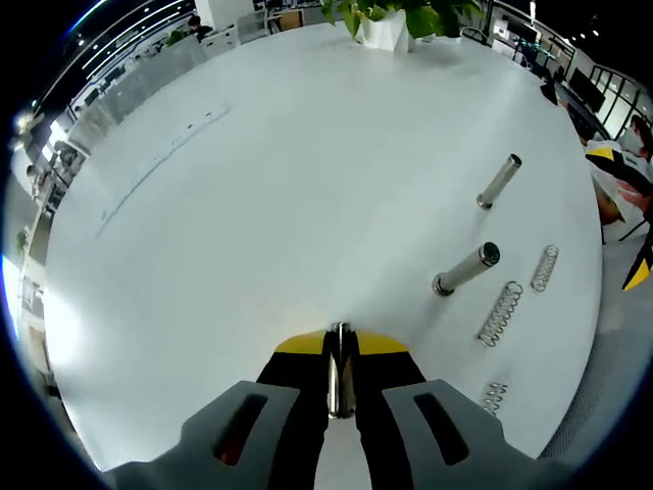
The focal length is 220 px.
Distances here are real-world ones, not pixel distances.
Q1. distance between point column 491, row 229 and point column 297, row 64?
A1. The straight-line distance between point column 491, row 229 and point column 297, row 64 is 44 cm.

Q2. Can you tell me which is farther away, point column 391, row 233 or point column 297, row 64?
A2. In terms of distance to the camera, between point column 391, row 233 and point column 297, row 64 the larger belongs to point column 297, row 64.

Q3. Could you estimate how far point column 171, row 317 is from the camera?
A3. The distance between the lens and point column 171, row 317 is 13 cm.

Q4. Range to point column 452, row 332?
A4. As far as I can tell, point column 452, row 332 is 12 cm from the camera.

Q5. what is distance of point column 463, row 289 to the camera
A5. The picture puts point column 463, row 289 at a depth of 13 cm.

